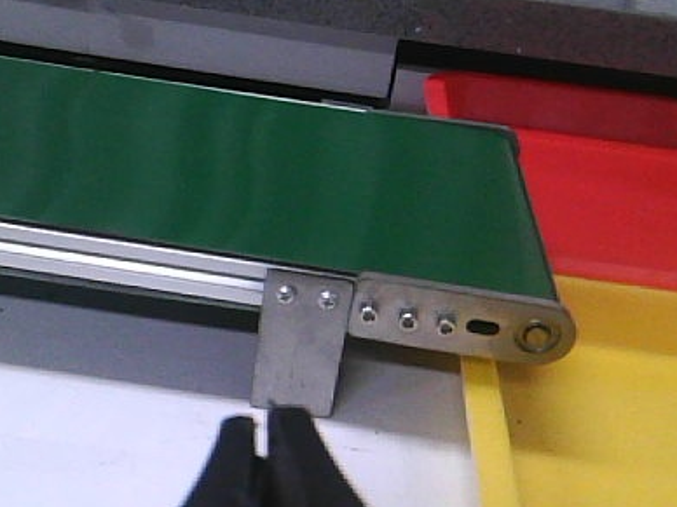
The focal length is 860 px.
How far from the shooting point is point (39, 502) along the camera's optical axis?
0.295 meters

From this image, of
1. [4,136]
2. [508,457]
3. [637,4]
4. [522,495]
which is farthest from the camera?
[637,4]

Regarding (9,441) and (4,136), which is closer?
(9,441)

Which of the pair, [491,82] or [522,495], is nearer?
[522,495]

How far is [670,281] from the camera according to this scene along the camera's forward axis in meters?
0.413

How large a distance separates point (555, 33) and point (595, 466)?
0.327 meters

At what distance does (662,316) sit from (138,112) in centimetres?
26.1

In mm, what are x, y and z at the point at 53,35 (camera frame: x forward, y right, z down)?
(616, -210, -161)

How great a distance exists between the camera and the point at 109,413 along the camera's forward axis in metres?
0.335

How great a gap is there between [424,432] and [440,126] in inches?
6.41

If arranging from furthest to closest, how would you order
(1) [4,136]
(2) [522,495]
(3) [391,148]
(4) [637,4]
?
1. (4) [637,4]
2. (3) [391,148]
3. (1) [4,136]
4. (2) [522,495]

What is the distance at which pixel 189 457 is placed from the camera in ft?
1.059

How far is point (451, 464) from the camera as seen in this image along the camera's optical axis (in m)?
0.341

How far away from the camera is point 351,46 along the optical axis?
61.3cm

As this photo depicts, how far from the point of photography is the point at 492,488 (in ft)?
0.978

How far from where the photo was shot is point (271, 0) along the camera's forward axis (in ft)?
1.911

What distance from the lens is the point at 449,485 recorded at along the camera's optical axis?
332 millimetres

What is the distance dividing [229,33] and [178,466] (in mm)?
376

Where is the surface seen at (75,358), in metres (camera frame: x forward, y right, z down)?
(0.358, -0.112, 0.045)

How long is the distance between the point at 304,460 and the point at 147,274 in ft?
0.754

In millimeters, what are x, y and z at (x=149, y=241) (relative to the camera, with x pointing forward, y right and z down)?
(314, -70, -5)

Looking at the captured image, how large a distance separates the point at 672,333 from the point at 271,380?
0.637ft
